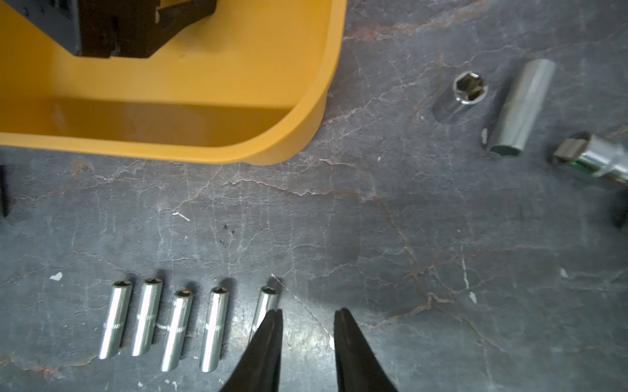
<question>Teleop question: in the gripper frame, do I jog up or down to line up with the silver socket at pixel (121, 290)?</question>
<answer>down</answer>
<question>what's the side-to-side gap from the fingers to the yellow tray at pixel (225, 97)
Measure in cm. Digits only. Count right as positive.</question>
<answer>-6.0</answer>
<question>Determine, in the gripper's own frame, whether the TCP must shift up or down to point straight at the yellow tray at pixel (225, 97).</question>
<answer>up</answer>
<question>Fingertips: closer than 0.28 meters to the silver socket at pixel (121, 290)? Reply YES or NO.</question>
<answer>YES</answer>
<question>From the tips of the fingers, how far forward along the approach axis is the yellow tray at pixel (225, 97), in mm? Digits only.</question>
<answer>106</answer>
